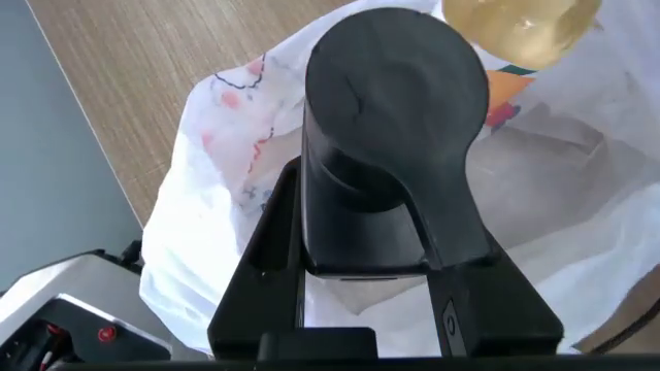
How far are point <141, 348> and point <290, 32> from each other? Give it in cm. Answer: 57.2 cm
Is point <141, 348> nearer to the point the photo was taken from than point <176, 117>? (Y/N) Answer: N
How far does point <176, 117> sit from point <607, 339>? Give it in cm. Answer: 31.7 cm
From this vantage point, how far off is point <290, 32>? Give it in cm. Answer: 24.4 cm
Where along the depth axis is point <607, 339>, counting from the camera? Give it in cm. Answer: 21.9 cm
